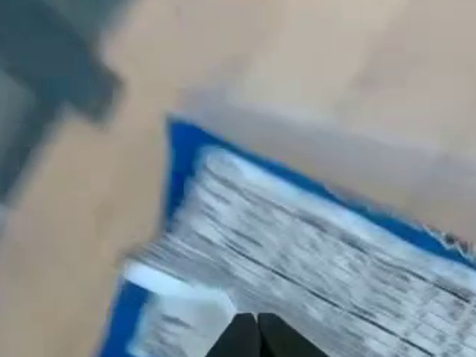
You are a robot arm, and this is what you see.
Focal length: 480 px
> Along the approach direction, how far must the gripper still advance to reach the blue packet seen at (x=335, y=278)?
Something like 2.3 inches.
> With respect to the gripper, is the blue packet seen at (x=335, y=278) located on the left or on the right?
Right, as far as I can tell.
